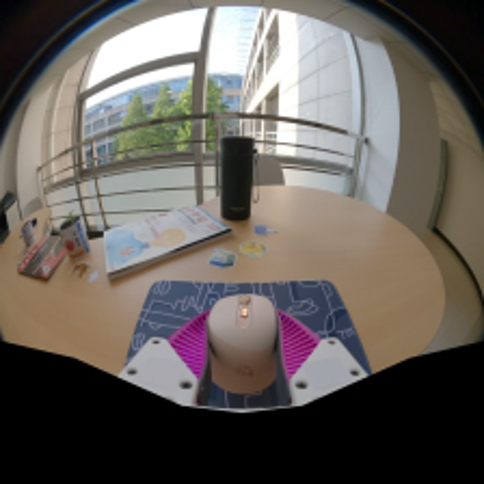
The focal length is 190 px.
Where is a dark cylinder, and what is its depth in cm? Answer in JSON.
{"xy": [236, 152], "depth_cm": 40.3}
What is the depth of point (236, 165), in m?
0.42
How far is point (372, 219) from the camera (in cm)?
56.5
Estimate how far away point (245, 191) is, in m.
0.46
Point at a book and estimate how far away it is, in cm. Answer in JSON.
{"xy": [132, 245], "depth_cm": 36.1}
